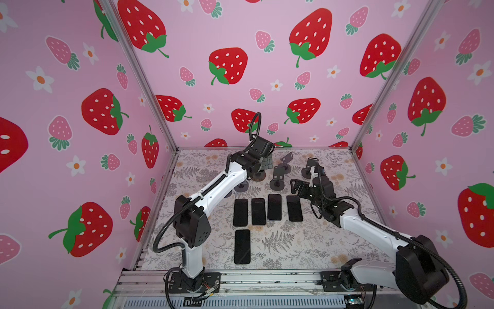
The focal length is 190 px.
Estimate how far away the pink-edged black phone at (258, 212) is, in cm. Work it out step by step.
True size ≈ 13.8 cm
Edge pixels: (258, 198), (258, 225)
Size in pixels = 225 - 198 = 27 px
Distance from the camera = focal length × true size / size in pixels = 190 × 13.8 / 27 = 97.1 cm
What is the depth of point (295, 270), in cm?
78.1
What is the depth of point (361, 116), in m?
1.095
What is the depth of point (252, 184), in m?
1.061
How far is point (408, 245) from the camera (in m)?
0.445
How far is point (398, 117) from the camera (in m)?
0.908
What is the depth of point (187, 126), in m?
1.130
